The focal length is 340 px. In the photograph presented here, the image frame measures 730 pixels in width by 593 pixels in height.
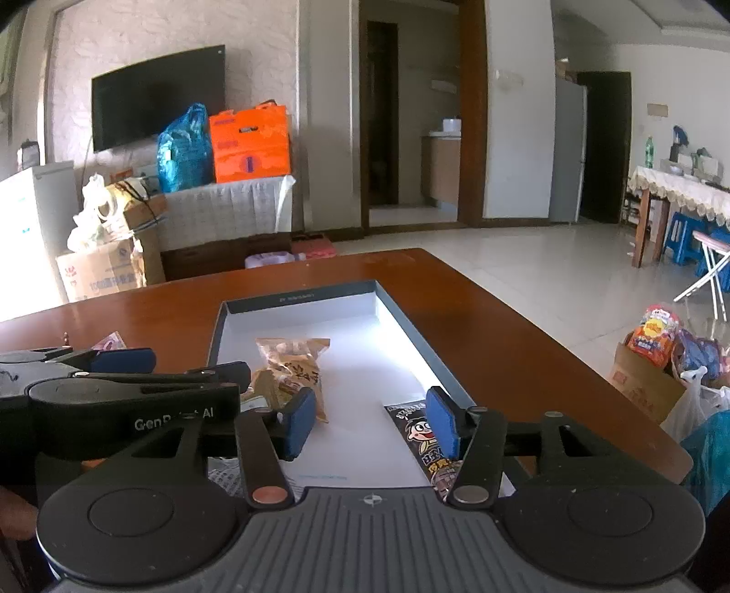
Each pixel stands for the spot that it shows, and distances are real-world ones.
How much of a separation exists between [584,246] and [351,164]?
6.514 feet

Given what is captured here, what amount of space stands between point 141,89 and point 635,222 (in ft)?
16.968

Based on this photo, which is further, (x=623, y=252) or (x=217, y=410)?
(x=623, y=252)

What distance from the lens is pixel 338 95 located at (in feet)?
6.320

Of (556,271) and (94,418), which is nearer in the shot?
(94,418)

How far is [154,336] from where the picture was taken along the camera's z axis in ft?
1.178

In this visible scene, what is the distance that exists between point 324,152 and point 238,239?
84.7 centimetres

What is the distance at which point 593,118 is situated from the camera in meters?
3.319

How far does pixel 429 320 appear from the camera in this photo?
0.383 meters

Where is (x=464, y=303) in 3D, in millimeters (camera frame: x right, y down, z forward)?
(117, -12, 420)

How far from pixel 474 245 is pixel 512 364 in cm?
213.7

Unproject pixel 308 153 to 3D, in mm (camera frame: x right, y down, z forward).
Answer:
(-423, -1061, 2054)

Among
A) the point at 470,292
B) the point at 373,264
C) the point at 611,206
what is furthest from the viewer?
the point at 611,206

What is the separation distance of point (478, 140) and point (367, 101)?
3.220 ft

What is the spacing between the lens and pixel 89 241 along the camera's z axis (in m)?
1.207

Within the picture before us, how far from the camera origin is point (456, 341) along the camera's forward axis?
342 millimetres

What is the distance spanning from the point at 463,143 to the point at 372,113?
1255mm

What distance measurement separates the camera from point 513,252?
2166 millimetres

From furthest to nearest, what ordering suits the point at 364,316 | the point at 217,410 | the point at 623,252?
the point at 623,252 → the point at 364,316 → the point at 217,410

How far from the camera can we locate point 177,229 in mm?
1627

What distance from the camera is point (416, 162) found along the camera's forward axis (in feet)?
11.760

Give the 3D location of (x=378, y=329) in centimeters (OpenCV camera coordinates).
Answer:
(0.7, 1.8, 36.3)
